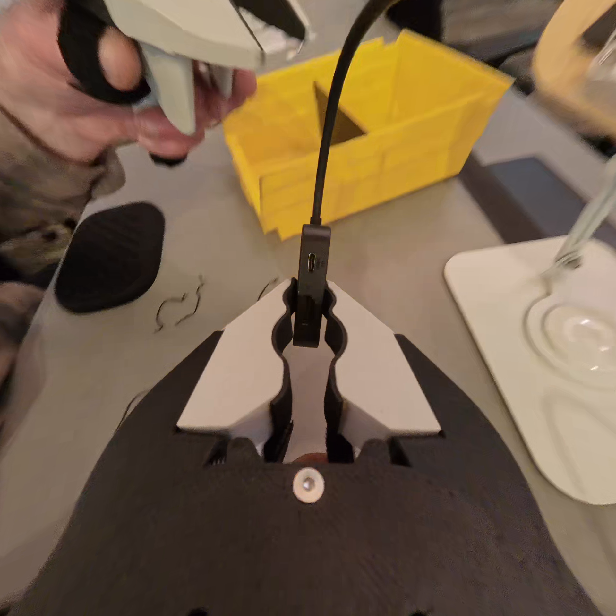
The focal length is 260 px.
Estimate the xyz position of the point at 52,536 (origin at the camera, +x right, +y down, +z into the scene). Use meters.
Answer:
(-0.205, 0.183, 0.207)

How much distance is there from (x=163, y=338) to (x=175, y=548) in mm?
281

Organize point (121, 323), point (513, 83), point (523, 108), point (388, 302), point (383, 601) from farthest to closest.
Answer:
1. point (513, 83)
2. point (523, 108)
3. point (121, 323)
4. point (388, 302)
5. point (383, 601)

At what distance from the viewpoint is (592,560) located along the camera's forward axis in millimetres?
164

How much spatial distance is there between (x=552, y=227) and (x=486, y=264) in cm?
10.1

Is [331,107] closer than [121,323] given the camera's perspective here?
Yes

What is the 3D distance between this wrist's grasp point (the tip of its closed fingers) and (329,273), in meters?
0.16

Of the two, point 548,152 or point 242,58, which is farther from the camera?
point 548,152

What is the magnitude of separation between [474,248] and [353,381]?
29.7 centimetres

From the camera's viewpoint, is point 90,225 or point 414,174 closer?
point 414,174

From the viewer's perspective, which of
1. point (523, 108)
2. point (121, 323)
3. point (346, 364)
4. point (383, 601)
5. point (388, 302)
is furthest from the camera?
point (523, 108)

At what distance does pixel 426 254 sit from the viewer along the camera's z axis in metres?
0.30

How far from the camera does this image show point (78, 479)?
0.23 meters

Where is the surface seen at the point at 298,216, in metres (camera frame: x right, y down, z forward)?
(-0.011, -0.110, 0.310)

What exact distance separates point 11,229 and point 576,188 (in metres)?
0.65

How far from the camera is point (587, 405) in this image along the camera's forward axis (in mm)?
203

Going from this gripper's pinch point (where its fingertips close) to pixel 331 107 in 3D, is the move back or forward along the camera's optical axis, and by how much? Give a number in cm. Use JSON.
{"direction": "back", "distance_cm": 4.1}

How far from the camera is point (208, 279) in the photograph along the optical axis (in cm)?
32.1

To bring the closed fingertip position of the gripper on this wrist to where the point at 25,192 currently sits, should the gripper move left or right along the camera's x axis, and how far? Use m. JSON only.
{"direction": "left", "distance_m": 0.257}

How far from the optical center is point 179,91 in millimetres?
118

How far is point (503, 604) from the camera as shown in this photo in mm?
37

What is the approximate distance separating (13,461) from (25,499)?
41 millimetres

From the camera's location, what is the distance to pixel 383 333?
95 millimetres

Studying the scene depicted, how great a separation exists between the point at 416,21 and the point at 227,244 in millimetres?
1110

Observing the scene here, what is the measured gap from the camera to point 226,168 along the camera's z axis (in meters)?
0.44

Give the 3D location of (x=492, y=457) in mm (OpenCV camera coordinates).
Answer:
(42, 34, 58)

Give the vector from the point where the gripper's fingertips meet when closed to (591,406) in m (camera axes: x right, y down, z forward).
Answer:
(0.221, 0.092, 0.050)
